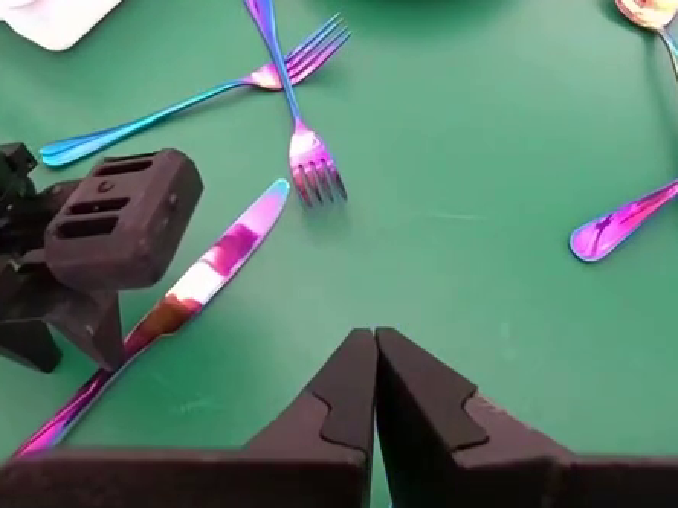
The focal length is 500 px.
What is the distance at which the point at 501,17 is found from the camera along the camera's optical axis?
32.8 cm

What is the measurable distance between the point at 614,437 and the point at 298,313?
0.155m

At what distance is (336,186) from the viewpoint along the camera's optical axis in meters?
0.277

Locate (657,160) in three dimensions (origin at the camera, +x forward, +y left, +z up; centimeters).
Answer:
(27.8, -17.7, 5.2)

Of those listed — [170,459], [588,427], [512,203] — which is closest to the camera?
[170,459]

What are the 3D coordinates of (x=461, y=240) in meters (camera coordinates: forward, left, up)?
(0.264, -0.065, 0.007)

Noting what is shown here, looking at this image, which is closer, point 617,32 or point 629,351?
point 629,351

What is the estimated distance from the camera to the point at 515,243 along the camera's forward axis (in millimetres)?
261

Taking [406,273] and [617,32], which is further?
[617,32]

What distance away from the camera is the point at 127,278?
0.525 ft

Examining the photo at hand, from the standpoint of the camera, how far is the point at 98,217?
0.167 m

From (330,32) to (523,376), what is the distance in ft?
0.779

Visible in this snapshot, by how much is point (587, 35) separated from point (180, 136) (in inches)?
10.39

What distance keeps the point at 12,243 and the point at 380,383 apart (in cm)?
16.5

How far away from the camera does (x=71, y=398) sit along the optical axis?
0.773 ft

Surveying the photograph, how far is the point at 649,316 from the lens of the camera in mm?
243

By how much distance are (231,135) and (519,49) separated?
0.622 ft

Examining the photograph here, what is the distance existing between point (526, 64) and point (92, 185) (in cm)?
26.2

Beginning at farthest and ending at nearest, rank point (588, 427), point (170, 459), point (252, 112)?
point (252, 112) → point (588, 427) → point (170, 459)

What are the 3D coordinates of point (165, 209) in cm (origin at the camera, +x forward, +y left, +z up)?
(17.1, 6.1, 1.5)

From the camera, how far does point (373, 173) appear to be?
0.283 m

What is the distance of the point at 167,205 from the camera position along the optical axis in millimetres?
172

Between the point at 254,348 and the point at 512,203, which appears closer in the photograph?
the point at 254,348
